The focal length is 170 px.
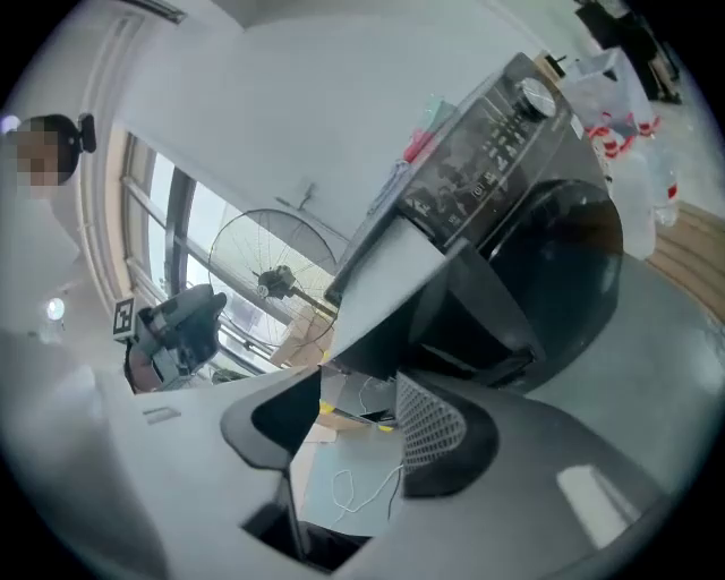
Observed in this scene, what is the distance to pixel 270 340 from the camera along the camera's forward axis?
1965 mm

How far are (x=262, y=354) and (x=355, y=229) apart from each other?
2.225 meters

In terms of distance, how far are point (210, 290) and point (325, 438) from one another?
177.6 cm

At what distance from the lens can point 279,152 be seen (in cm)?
78.6

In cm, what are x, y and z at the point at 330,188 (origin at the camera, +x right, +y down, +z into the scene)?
(-15.8, -53.8, 87.4)

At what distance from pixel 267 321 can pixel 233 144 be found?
5.606 ft

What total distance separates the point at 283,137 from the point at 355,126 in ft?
1.335

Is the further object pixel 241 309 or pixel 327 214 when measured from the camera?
pixel 241 309

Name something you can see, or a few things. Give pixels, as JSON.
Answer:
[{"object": "machine", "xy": [510, 228]}, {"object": "drawer", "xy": [385, 284]}]

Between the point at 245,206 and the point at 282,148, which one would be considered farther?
the point at 245,206

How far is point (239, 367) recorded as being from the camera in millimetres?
2495

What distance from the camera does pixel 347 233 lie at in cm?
98.5

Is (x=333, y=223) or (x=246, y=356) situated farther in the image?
(x=246, y=356)

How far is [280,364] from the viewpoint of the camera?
53.98 inches

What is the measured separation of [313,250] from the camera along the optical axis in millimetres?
1036

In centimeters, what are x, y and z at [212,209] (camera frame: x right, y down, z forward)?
(-145.5, -75.9, 131.2)

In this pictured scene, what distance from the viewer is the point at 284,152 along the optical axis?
78.6cm

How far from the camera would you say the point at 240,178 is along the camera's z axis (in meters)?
0.855
